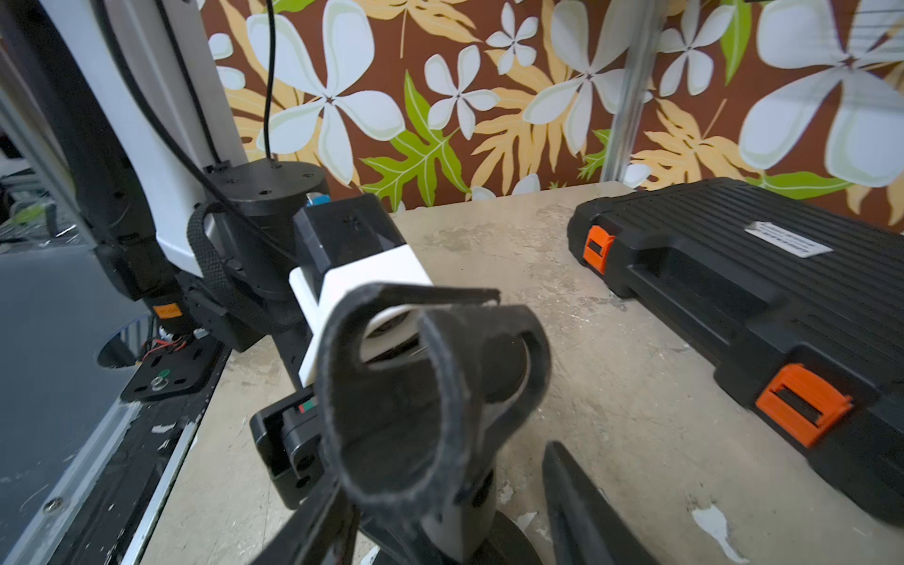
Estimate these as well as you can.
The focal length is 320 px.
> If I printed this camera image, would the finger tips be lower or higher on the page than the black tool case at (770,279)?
In the camera image, the finger tips appear lower than the black tool case at (770,279).
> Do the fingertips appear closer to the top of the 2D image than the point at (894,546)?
Yes.
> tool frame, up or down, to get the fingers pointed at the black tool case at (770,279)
Move down.
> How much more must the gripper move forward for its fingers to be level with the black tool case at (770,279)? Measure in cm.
The black tool case at (770,279): 19.6 centimetres.
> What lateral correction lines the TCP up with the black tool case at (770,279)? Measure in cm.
28.6 centimetres to the right, more or less.
